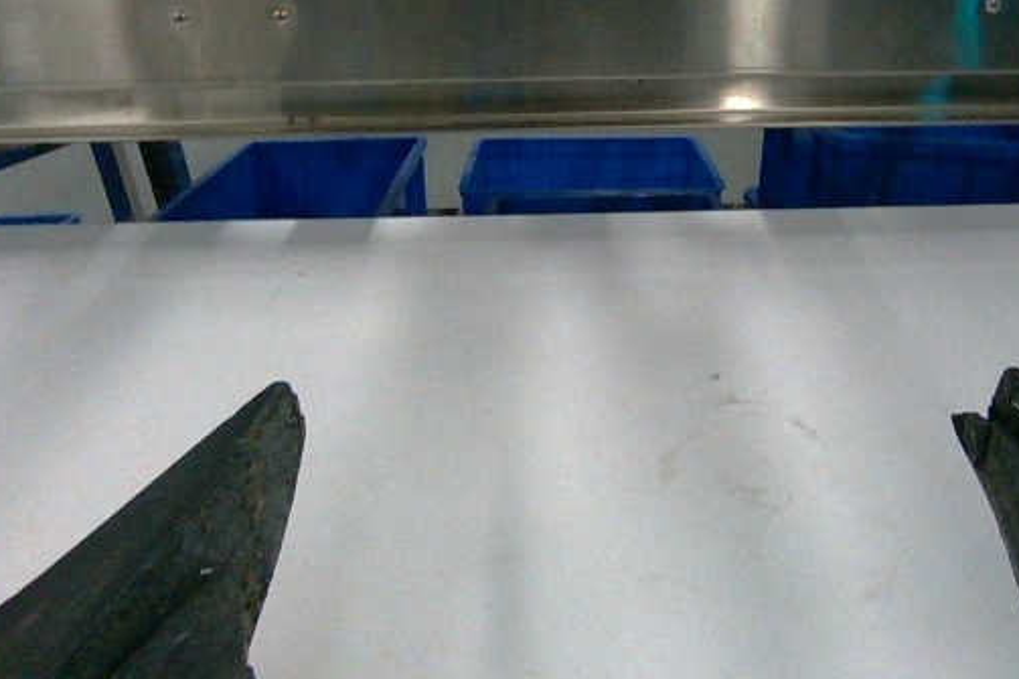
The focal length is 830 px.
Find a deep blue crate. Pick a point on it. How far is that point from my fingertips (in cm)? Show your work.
Where the fingertips would meet: pixel (648, 418), depth ≈ 10.0 cm
Deep blue crate: pixel (317, 169), depth ≈ 148.3 cm
Ahead = object depth - fingertip depth = 148.3 - 10.0 = 138.3 cm
Right of the fingertips ≈ -47.8 cm
Down from the fingertips ≈ -13.7 cm
Straight-line distance = √(ahead² + right² + down²) = √(138.3² + (-47.8)² + (-13.7)²) = 147.0 cm
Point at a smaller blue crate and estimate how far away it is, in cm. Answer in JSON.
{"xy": [635, 163], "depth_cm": 150.8}
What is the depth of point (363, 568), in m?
0.33
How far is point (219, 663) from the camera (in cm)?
8.1
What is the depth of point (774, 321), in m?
0.47
